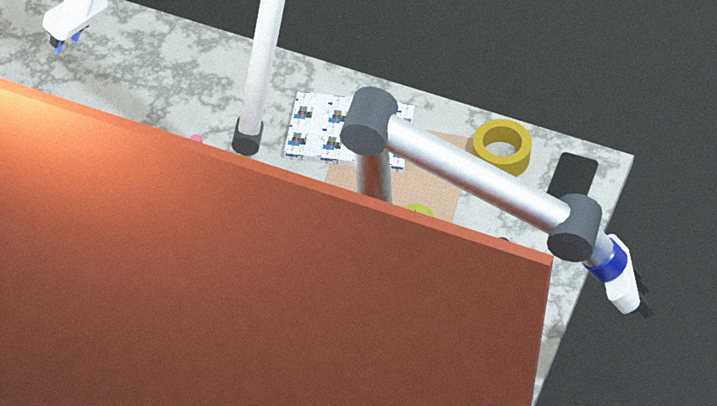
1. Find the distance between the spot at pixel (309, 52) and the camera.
I'd say 4.66 m.
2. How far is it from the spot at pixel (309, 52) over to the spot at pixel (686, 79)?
My estimate is 0.95 m.
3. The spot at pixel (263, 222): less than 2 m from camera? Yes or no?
No
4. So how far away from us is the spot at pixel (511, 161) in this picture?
It's roughly 3.50 m from the lens.
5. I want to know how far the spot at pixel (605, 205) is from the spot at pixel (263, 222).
About 0.82 m, straight-line.
